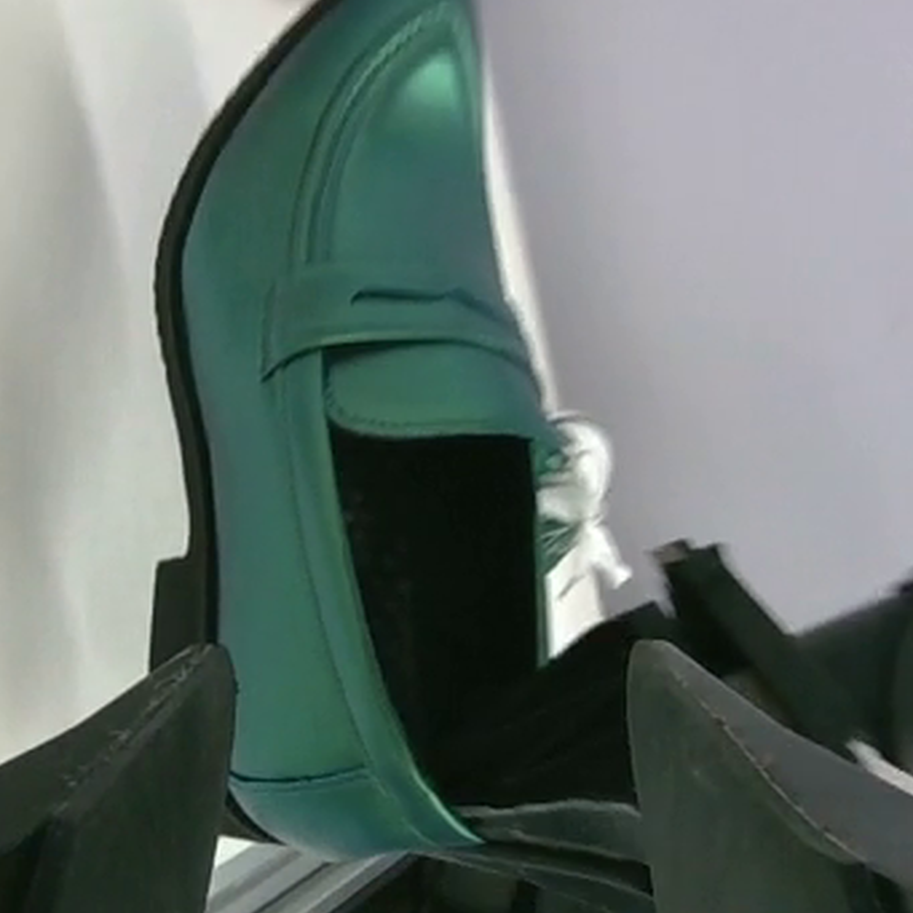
left or right for the green dress shoe @ (368, 435)
=> left
How far forward until the jaws are level with the green dress shoe @ (368, 435), in mm?
=> 116 millimetres
